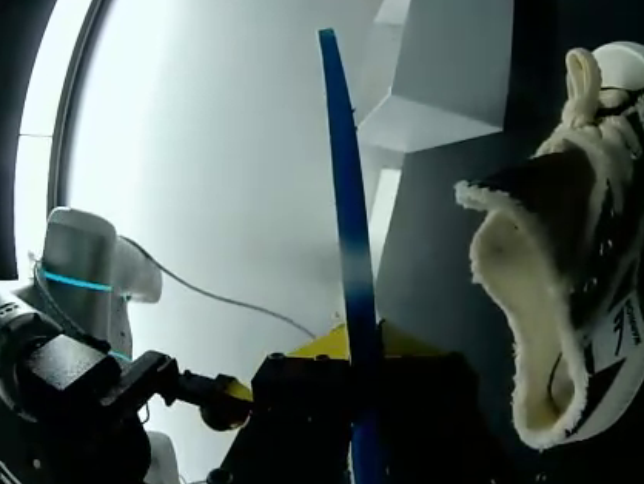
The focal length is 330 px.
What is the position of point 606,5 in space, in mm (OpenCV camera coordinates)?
(232, -195, 135)

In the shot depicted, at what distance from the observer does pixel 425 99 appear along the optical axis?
1.005ft

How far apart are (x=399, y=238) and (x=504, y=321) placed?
0.39 metres

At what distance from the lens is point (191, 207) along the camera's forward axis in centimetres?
151.7

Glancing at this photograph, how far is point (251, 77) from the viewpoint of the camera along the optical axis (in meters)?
1.43

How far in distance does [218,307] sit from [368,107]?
4.240 feet

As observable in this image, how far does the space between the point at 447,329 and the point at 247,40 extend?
1.59 meters

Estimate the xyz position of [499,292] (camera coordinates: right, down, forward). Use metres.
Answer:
(0.104, 0.032, 0.172)

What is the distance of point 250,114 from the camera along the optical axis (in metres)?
1.46

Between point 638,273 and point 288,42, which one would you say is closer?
point 638,273

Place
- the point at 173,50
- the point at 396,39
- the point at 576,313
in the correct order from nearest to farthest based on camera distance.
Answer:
1. the point at 576,313
2. the point at 396,39
3. the point at 173,50

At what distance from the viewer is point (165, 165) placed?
1.49m

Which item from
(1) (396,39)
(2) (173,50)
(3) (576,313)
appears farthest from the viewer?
(2) (173,50)

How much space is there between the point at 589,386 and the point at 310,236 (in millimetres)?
1477

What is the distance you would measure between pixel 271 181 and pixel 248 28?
805mm

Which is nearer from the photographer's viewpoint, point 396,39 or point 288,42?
point 396,39

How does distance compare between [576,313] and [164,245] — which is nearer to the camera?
[576,313]

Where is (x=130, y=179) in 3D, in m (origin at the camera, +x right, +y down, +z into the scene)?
(-1.027, -0.295, 1.488)

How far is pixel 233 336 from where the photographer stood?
1640 millimetres

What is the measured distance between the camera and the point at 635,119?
9.1 cm

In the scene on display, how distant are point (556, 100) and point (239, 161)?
144.5 cm

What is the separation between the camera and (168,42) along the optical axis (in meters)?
1.37

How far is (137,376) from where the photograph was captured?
0.598 feet
